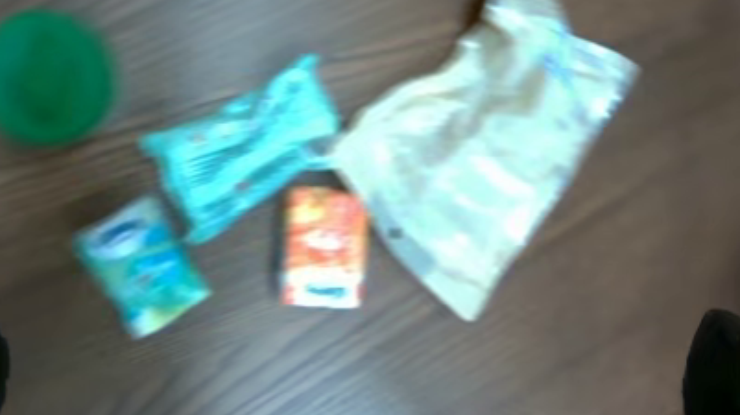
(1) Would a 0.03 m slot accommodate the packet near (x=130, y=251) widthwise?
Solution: No.
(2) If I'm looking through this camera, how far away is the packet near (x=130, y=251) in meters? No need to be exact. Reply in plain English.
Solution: The z-distance from the camera to the packet near (x=130, y=251) is 0.35 m.
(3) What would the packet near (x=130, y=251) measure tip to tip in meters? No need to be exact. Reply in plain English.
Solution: In real life, the packet near (x=130, y=251) is about 0.07 m long.
